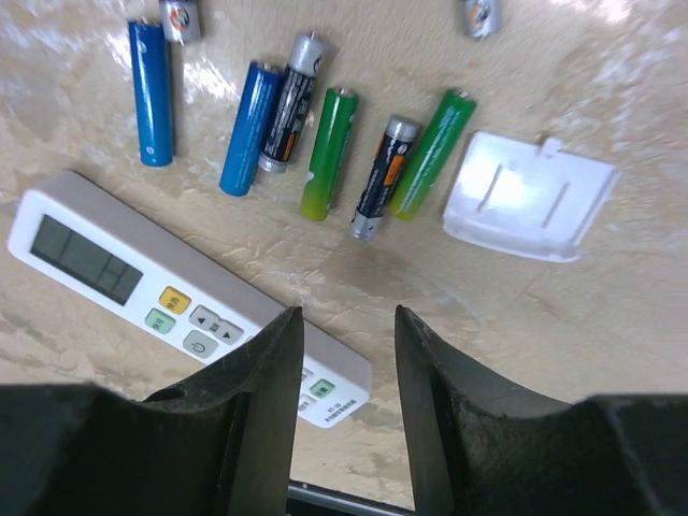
Say the depth of the small white battery cover. (in m) Format: JSON Answer: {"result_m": 0.143}
would the small white battery cover be more than 0.09 m across
Format: JSON Answer: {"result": false}
